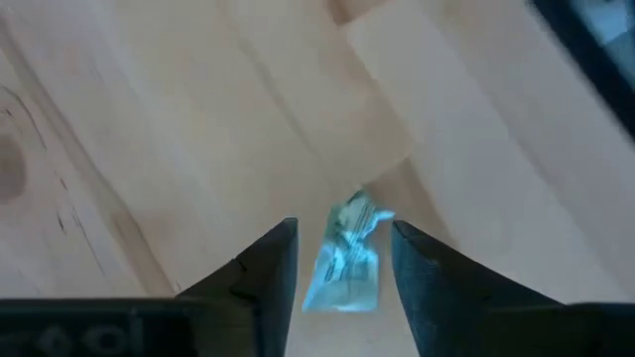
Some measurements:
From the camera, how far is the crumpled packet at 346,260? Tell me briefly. The depth of the crumpled packet at 346,260 is 13.7 centimetres.
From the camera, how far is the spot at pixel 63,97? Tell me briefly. The depth of the spot at pixel 63,97 is 13.9 centimetres.
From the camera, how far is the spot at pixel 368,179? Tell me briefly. The depth of the spot at pixel 368,179 is 14.6 centimetres.
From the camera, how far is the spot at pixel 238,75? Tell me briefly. The depth of the spot at pixel 238,75 is 14.8 centimetres.
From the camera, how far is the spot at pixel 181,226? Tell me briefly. The depth of the spot at pixel 181,226 is 13.5 centimetres.
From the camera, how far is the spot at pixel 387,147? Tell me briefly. The depth of the spot at pixel 387,147 is 14.9 centimetres.
